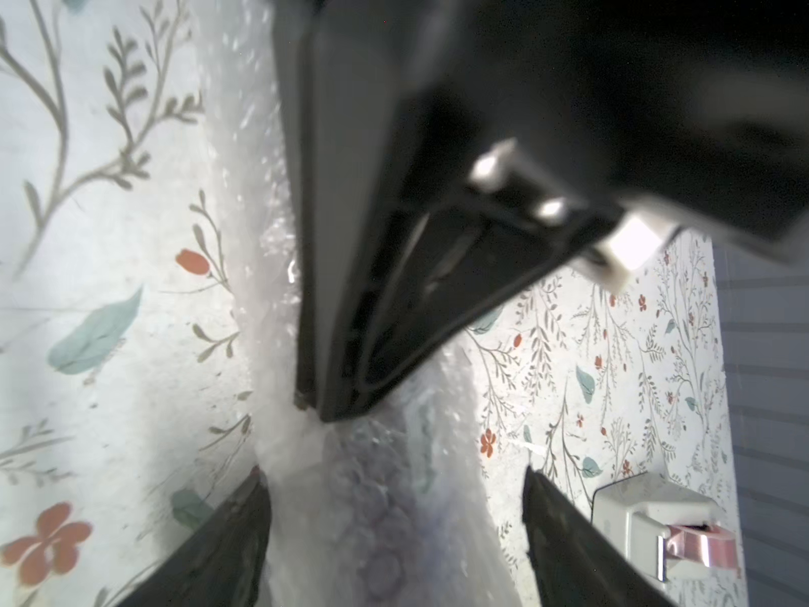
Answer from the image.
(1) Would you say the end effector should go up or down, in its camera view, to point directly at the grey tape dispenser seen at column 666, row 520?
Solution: down
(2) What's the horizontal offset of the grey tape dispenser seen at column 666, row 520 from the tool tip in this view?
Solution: 20.1 centimeters right
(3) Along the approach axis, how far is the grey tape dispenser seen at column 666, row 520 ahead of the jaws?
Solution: about 10.1 centimeters
